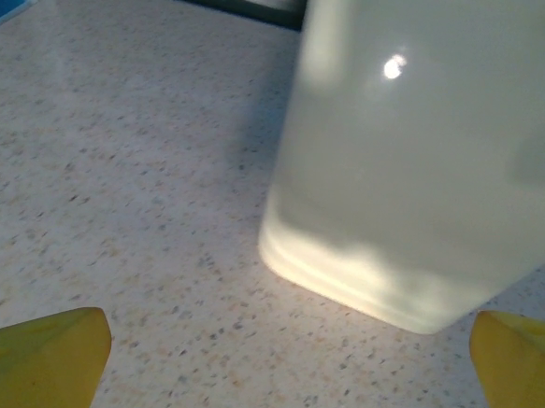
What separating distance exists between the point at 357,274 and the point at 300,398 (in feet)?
0.196

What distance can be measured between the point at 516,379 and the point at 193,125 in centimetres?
23.8

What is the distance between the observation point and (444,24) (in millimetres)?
87

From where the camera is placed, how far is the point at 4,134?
0.223m

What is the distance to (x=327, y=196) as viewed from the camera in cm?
14.2

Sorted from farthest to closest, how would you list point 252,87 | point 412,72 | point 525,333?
point 252,87 > point 412,72 > point 525,333

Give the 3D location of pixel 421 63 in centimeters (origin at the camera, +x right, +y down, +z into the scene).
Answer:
(4.0, -3.8, 9.5)

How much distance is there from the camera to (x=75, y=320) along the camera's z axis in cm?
8.4

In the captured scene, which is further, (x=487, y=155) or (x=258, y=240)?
(x=258, y=240)

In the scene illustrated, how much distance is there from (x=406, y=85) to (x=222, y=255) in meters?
0.132

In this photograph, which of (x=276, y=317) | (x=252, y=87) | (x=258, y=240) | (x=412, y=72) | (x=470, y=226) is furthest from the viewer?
(x=252, y=87)

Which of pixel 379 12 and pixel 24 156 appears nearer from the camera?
pixel 379 12

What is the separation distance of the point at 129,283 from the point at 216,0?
367mm

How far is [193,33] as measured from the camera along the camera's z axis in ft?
1.184

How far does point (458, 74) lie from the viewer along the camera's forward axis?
93 millimetres

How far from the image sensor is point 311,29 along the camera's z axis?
112mm

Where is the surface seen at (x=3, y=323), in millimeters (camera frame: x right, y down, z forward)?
(-113, 50, 156)

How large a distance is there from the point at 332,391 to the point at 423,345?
0.189 feet

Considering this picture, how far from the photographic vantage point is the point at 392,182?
126 millimetres

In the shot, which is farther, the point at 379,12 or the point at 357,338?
the point at 357,338

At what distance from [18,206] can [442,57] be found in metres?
0.207

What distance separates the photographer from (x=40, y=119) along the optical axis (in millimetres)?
238

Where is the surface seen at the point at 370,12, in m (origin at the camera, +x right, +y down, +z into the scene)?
(0.026, -0.050, 0.093)
